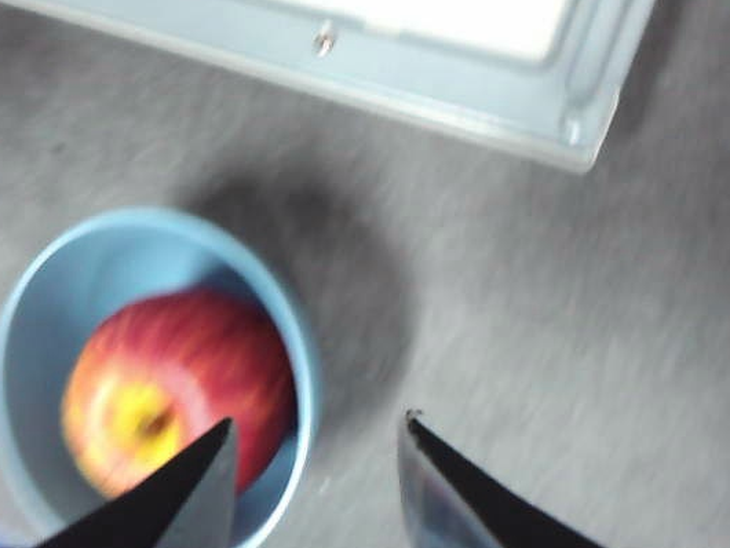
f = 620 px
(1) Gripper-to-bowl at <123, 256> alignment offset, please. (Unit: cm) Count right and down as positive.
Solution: [-7.6, -0.7]
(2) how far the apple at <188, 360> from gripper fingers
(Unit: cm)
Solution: 7.1
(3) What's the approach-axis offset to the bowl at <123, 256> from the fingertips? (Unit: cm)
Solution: 11.4
